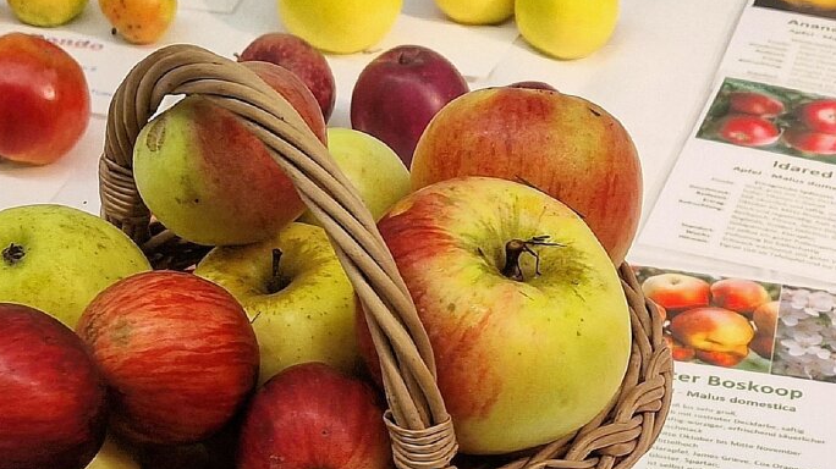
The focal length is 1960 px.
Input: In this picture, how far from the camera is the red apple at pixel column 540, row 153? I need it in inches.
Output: 29.1 in
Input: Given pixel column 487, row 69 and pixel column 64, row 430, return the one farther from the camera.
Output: Pixel column 487, row 69
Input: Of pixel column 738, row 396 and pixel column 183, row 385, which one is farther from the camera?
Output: Pixel column 738, row 396
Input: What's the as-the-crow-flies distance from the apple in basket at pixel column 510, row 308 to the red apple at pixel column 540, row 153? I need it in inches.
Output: 4.1 in
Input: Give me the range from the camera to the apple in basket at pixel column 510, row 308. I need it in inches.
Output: 25.7 in
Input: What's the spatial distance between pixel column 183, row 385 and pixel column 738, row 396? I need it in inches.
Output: 11.8 in
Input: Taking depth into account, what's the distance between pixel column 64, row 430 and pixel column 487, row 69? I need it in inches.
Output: 20.0 in
